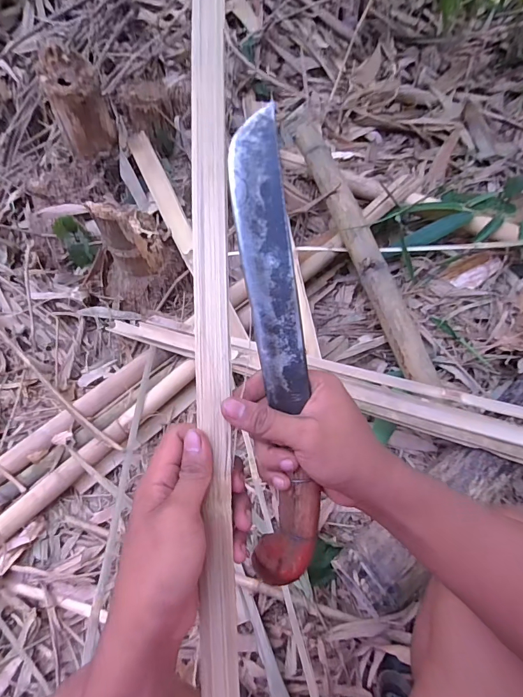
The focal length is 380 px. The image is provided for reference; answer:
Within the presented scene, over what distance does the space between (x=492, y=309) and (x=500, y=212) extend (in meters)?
0.260

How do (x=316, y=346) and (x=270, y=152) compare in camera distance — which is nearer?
(x=270, y=152)

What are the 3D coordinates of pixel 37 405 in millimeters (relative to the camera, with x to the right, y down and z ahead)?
(-521, 137, 882)

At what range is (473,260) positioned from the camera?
965mm

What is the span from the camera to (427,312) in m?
0.893

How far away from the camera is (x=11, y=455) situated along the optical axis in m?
0.764

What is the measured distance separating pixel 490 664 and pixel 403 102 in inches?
52.69

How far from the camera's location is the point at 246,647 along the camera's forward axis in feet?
1.906

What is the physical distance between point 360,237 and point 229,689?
823 millimetres

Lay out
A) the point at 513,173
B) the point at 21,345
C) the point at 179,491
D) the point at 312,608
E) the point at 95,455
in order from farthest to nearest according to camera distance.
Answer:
the point at 513,173, the point at 21,345, the point at 95,455, the point at 312,608, the point at 179,491

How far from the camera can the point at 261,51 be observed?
113.8 centimetres

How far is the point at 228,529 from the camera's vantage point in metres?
0.253

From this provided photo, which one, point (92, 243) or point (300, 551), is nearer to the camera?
point (300, 551)

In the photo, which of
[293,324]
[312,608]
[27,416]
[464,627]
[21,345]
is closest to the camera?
[293,324]

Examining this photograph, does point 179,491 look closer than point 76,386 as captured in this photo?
Yes

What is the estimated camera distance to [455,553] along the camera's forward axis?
0.251 metres

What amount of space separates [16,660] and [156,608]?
0.612 m

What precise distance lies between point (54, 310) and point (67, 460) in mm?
430

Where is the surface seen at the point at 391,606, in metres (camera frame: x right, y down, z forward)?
(0.194, 0.386, 0.540)

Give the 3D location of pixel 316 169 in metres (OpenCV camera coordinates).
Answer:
(0.130, -0.423, 0.940)

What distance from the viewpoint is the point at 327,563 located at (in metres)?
0.646

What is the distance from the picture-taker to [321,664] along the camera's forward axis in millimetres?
539

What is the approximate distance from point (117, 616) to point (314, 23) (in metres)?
1.507
